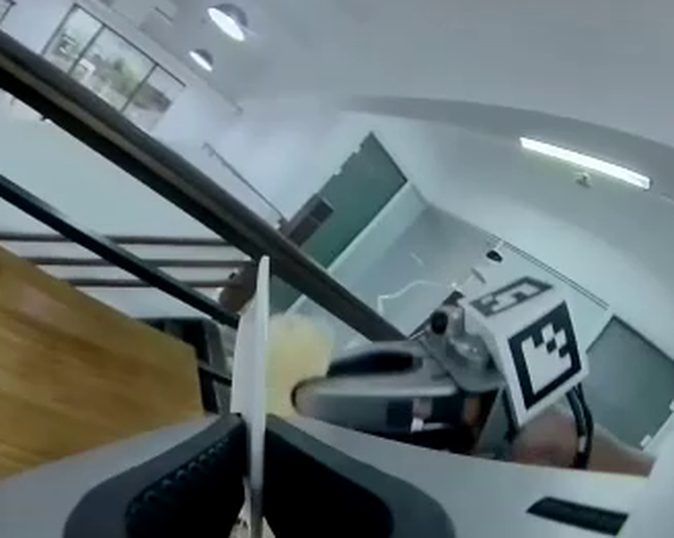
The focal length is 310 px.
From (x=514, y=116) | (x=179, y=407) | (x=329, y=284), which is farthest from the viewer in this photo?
(x=514, y=116)

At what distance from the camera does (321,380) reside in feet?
0.70

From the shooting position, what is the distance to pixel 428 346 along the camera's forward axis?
25.4cm

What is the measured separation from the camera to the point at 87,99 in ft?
1.13

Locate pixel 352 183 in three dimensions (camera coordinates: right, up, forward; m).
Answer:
(0.195, 0.968, 3.542)

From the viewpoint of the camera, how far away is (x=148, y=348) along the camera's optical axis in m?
0.47

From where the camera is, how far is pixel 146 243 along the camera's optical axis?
72.33 inches

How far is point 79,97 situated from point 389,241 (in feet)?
12.80

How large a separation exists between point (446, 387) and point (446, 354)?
0.04m

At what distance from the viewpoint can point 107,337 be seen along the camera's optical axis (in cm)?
40.4

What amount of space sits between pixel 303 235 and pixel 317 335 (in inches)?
80.31

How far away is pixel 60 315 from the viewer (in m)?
0.35

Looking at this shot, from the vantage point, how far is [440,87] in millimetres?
1854

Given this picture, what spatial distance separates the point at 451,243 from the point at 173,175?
3555mm

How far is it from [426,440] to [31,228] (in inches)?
96.15

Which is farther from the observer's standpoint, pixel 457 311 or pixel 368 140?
pixel 368 140

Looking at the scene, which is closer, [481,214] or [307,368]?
[307,368]

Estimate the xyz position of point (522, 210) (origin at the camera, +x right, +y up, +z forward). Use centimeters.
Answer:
(194.7, 58.2, 315.7)

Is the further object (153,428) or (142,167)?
(142,167)

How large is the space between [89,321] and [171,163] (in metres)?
0.31

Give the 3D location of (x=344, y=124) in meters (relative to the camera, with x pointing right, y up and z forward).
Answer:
(0.128, 1.554, 3.222)

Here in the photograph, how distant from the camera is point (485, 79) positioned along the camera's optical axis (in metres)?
1.62

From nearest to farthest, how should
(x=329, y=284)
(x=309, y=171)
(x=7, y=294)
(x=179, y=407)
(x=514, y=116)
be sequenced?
1. (x=7, y=294)
2. (x=179, y=407)
3. (x=329, y=284)
4. (x=514, y=116)
5. (x=309, y=171)
